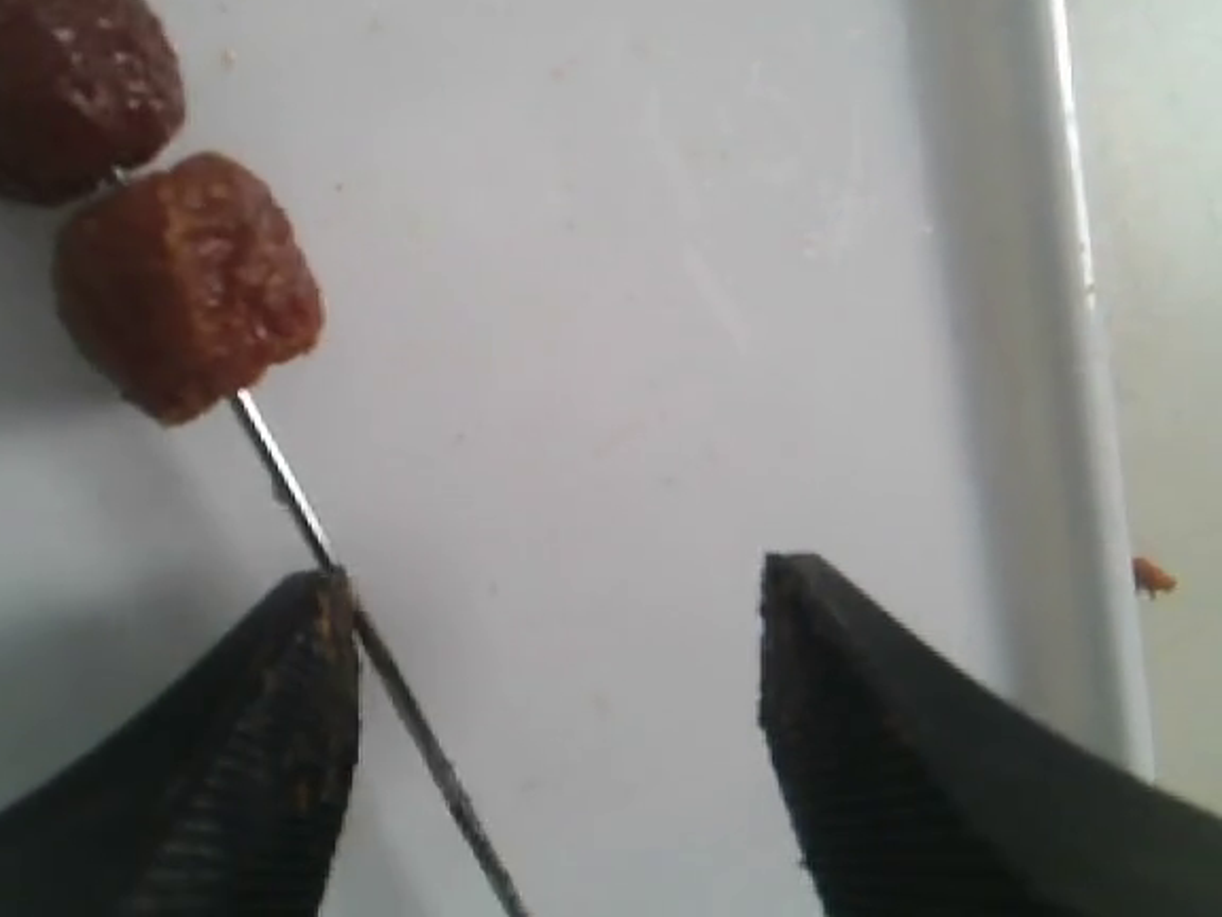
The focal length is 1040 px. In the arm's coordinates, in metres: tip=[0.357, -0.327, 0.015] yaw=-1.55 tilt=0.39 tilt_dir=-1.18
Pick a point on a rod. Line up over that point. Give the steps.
Rod: pixel (291, 499)
Where the gripper would land: (485, 555)
Offset right in the image: about -0.026 m
Offset up in the image: about 0.012 m
Image right, in the arm's axes = (cos(yaw), sin(yaw)) = (cos(-1.55), sin(-1.55)) = (0.021, -1.000)
Image up, in the arm's axes = (-sin(yaw), cos(yaw)) = (1.000, 0.021)
Move = offset right * image right + offset up * image up = -0.026 * (0.021, -1.000) + 0.012 * (1.000, 0.021) = (0.011, 0.026) m
New position = tip + move = (0.357, -0.327) + (0.011, 0.026) = (0.368, -0.301) m
Distance to move = sqrt(0.011^2 + 0.026^2) = 0.028 m
Already lined up (within 0.02 m)? 0.028 >= 0.02, so no
